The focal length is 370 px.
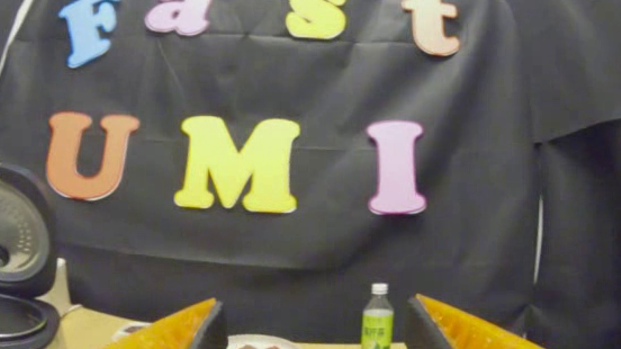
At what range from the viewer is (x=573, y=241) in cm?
80.7

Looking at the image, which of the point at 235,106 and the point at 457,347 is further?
the point at 235,106

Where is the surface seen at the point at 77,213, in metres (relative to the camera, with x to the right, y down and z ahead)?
(-0.666, 0.131, 0.876)

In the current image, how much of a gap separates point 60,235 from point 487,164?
4.233 ft

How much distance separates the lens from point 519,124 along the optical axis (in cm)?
103.1

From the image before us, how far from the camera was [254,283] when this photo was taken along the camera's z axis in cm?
95.5

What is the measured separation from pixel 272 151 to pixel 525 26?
105.3cm

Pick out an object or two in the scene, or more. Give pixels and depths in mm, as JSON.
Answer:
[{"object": "green bottle", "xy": [377, 328], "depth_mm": 649}]

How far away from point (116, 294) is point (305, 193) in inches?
25.42

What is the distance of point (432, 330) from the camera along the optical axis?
11.9 cm

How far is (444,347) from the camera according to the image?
0.10 m

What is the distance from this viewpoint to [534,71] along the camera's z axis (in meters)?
1.01

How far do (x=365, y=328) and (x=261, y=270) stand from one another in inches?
15.32

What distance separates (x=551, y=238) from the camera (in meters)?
0.90

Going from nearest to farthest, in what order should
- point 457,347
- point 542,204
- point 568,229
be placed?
1. point 457,347
2. point 568,229
3. point 542,204

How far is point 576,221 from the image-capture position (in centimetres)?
80.7

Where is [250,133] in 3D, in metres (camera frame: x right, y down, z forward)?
(-0.178, -0.137, 1.059)
